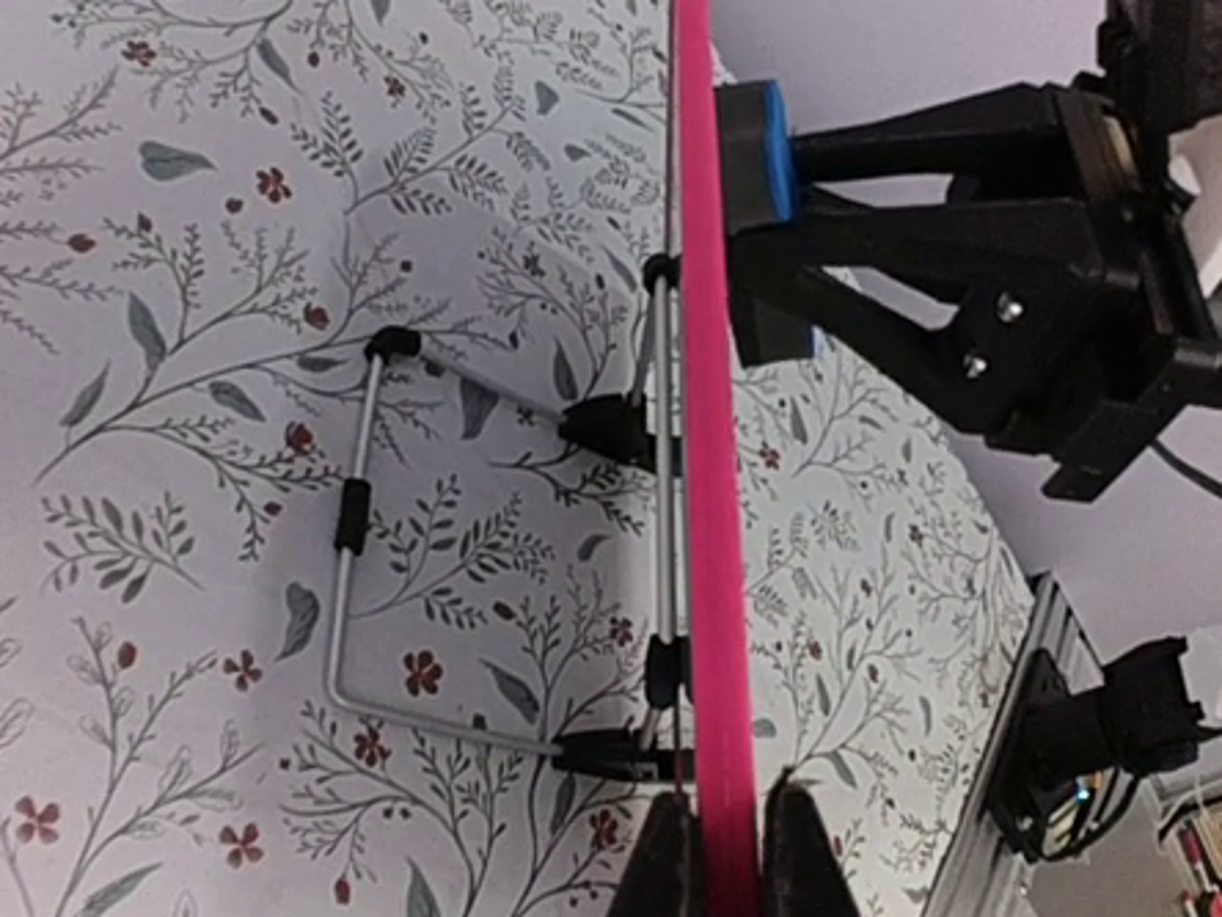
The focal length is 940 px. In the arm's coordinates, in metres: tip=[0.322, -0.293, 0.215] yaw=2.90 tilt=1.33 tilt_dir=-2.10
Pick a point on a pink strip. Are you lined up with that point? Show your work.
Pink strip: at (711, 430)
Where the gripper would land if it went straight down: (154, 885)
Offset right in the image ≈ -0.010 m (measured parallel to the ground, though from here the point appears right of the landing spot)
Offset up in the image ≈ 0.047 m
Image right, in the arm's axes = (cos(yaw), sin(yaw)) = (cos(2.90), sin(2.90)) = (-0.971, 0.239)
Image up, in the arm's axes = (-sin(yaw), cos(yaw)) = (-0.239, -0.971)
Move = offset right * image right + offset up * image up = -0.010 * (-0.971, 0.239) + 0.047 * (-0.239, -0.971) = (-0.002, -0.048) m
New position = tip + move = (0.322, -0.293) + (-0.002, -0.048) = (0.320, -0.341) m
Length of the move = sqrt((-0.002)^2 + (-0.048)^2) = 0.048 m
Lined up (within 0.02 m)? 0.048 >= 0.02, so no
